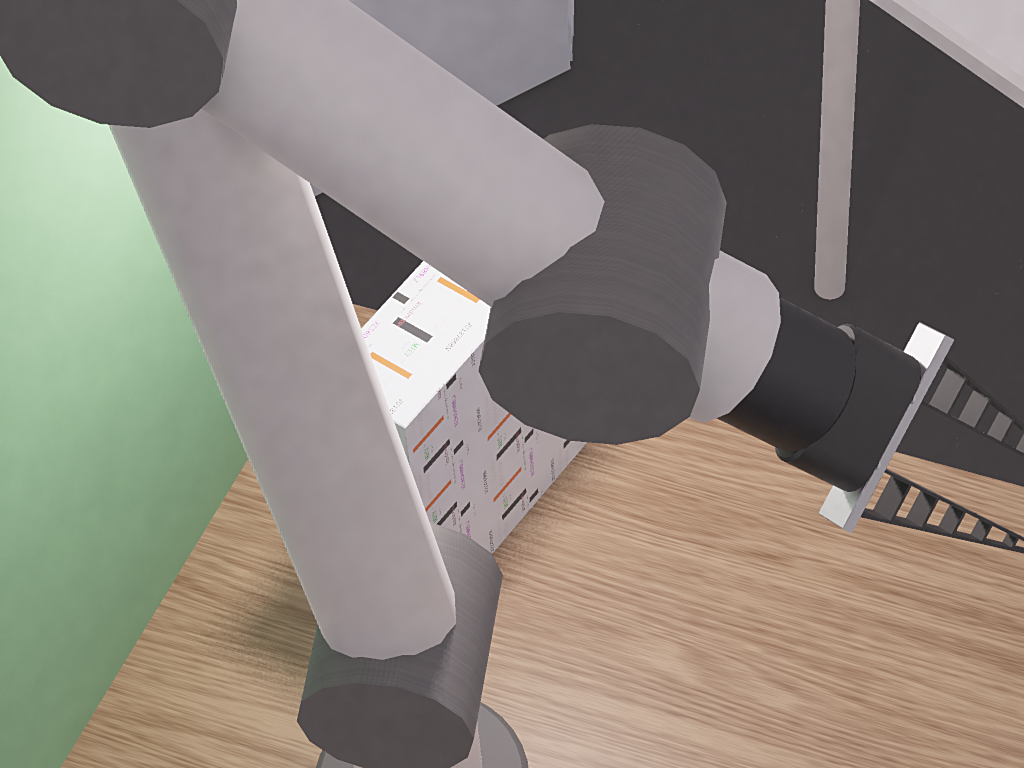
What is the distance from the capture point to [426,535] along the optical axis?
5.418ft

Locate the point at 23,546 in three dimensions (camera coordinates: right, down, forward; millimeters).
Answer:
(-265, 88, 1767)

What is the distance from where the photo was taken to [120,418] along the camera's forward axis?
6.017 ft

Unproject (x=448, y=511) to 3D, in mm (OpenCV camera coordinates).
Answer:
(-37, 74, 1901)

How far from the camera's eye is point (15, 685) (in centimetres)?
181.7

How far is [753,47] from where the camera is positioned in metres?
3.162

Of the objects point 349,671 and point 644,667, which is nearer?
point 349,671

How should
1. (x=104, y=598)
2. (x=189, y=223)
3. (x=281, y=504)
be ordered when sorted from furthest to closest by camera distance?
(x=104, y=598)
(x=281, y=504)
(x=189, y=223)

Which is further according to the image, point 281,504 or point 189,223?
point 281,504

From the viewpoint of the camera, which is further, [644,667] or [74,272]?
[644,667]

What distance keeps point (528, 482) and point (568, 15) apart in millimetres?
1202

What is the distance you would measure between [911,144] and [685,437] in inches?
43.79

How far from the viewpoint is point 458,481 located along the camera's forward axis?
1.892m

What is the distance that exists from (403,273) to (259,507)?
101.9cm

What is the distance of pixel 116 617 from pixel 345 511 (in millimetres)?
380

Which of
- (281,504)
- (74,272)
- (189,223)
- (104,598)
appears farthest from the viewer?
(104,598)

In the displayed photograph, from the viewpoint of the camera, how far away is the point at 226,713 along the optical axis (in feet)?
6.341

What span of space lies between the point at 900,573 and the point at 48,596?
1.690 ft

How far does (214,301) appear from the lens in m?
1.453

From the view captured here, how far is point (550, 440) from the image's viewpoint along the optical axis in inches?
78.01

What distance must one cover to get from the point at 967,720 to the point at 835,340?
0.519m

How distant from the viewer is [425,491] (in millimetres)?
1859

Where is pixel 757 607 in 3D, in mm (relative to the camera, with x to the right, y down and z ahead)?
(148, 134, 1957)
